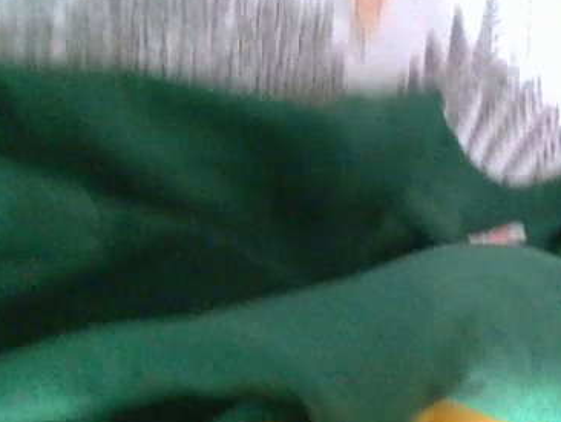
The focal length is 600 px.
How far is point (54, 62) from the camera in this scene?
113 millimetres

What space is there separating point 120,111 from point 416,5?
0.083 m

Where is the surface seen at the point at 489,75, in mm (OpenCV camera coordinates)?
(68, -44, 186)

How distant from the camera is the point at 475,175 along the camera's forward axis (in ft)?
0.660

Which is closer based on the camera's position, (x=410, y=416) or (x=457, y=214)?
(x=410, y=416)

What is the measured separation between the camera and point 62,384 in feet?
0.335

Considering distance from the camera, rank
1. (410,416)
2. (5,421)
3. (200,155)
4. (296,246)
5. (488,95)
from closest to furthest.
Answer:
(410,416) < (5,421) < (200,155) < (296,246) < (488,95)

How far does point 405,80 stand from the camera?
0.542 ft

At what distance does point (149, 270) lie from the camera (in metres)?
0.128

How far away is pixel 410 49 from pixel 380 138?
2.6 cm

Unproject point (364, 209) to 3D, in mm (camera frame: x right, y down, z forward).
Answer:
(24, 0, 166)

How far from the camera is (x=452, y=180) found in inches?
7.53

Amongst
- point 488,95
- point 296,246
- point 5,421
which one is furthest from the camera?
point 488,95

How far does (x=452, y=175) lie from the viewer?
191 millimetres

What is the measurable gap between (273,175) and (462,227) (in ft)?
0.271

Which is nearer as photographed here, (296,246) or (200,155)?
(200,155)

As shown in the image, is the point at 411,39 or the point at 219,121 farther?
the point at 411,39

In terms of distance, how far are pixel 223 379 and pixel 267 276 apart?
5.8 centimetres

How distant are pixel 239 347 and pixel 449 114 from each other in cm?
12.3

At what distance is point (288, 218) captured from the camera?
0.152 m

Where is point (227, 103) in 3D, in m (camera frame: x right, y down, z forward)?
(-0.011, -0.024, 0.133)

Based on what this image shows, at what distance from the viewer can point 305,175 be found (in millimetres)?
151

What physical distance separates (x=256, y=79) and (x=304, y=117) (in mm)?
15
